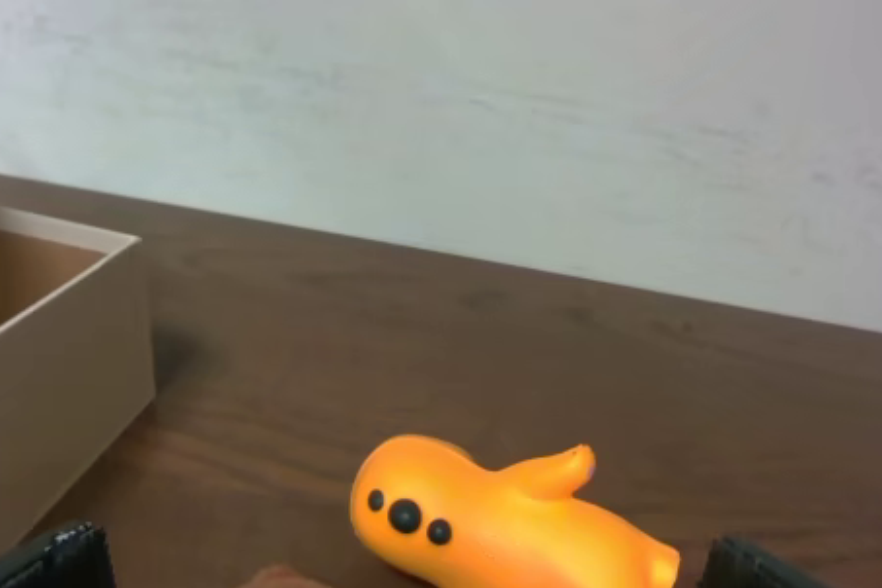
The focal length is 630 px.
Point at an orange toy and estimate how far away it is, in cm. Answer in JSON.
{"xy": [548, 571], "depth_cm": 23.6}
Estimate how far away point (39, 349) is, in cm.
26.6
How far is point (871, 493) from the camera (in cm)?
39.3
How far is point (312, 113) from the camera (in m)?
0.567
